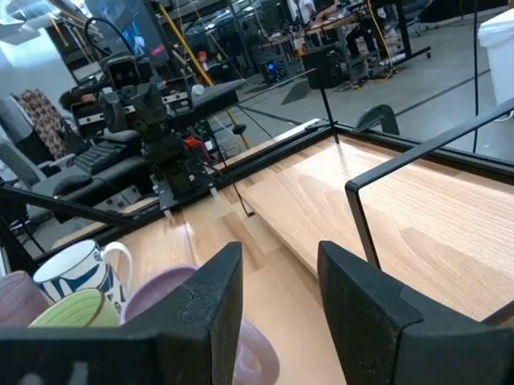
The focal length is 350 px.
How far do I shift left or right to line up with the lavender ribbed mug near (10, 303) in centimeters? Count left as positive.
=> 30.4
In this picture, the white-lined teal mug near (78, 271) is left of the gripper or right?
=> left
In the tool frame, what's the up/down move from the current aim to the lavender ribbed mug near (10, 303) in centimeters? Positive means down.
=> 21.5
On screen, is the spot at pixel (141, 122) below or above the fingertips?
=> above
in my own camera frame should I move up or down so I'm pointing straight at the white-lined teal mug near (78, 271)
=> down
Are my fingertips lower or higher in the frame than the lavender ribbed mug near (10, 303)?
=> higher
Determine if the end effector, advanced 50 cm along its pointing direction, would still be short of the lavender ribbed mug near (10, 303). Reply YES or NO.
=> NO
